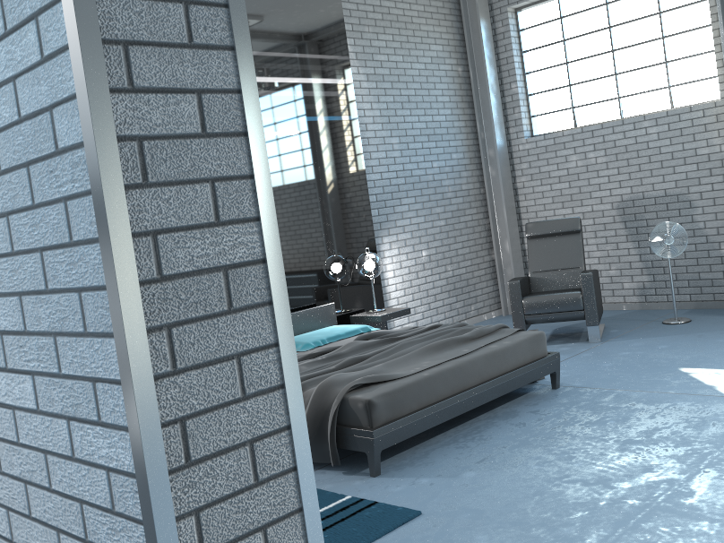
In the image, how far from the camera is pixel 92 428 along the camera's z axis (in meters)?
1.29

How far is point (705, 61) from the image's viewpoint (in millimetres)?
7714

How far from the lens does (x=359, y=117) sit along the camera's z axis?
25.9 feet

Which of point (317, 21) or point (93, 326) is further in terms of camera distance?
point (317, 21)

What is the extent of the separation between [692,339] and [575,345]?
3.15 feet

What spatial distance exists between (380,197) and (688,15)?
3.53 meters

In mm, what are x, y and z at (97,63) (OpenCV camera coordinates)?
(-383, -302, 1141)

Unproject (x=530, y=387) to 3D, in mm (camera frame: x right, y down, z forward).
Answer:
(1226, 840, 5797)

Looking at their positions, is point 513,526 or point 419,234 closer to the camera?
point 513,526

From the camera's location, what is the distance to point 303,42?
722 cm

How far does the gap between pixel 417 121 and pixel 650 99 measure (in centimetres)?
242

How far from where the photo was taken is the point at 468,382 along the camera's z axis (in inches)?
195

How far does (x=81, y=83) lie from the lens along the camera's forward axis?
114 cm

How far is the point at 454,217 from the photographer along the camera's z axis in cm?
889

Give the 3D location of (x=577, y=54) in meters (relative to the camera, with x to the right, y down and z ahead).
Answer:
(2.37, -2.39, 8.65)

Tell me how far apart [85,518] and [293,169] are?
5.87 meters

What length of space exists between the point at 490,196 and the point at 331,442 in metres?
5.31

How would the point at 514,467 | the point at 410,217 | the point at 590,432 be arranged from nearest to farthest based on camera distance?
the point at 514,467 → the point at 590,432 → the point at 410,217

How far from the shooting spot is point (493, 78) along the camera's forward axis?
8.99 meters

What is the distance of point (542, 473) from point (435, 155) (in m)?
5.20

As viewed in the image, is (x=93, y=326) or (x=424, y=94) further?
(x=424, y=94)

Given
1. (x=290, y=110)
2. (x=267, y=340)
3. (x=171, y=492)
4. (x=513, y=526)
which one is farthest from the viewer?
(x=290, y=110)

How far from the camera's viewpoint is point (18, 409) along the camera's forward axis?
1500mm
